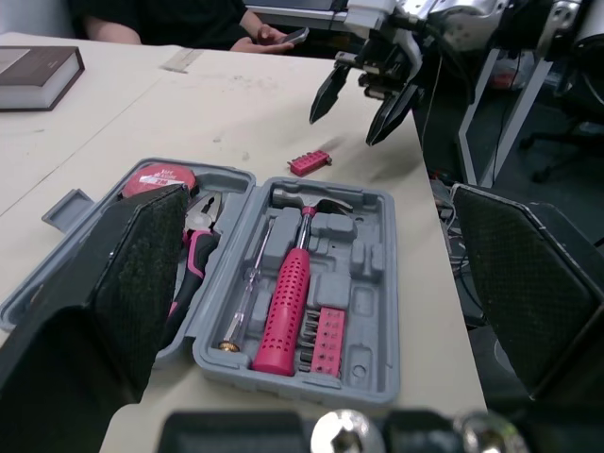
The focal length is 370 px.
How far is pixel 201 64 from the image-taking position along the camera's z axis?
0.65 metres

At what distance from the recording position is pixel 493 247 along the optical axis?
81 mm

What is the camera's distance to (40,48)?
23.11 inches

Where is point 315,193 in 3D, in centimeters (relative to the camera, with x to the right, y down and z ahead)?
(1.2, -2.7, 33.7)

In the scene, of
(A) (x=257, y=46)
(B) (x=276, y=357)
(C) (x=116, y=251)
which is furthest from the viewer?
(A) (x=257, y=46)

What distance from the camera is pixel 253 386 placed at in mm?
214

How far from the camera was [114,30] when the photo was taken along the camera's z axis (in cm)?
87.0

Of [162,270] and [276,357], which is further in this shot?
[276,357]

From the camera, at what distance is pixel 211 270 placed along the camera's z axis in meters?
0.27

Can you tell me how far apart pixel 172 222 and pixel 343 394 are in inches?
6.07

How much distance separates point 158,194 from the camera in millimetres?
84

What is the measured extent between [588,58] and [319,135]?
27.3 cm

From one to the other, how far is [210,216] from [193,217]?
0.01m

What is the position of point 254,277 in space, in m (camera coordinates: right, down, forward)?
(-0.035, 0.039, 0.271)

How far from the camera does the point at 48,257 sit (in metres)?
0.26

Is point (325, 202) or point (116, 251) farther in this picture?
point (325, 202)

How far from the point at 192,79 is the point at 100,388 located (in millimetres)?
605

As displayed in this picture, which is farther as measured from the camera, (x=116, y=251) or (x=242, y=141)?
(x=242, y=141)

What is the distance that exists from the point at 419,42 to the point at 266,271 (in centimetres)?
25.0

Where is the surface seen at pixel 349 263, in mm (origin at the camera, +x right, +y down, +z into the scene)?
(37, 31, 291)

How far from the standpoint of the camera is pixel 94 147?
427mm

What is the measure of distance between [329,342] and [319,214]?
121mm

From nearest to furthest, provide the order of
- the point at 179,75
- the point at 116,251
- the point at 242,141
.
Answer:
the point at 116,251 → the point at 242,141 → the point at 179,75
